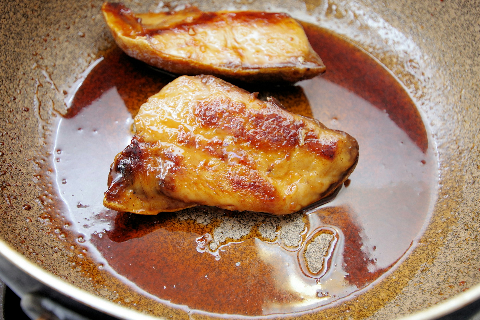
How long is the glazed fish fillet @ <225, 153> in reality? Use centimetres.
Somewhere around 11.5 centimetres.

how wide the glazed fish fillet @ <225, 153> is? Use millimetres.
Something like 61 millimetres.

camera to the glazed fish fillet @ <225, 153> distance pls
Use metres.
It's 0.257 metres away.

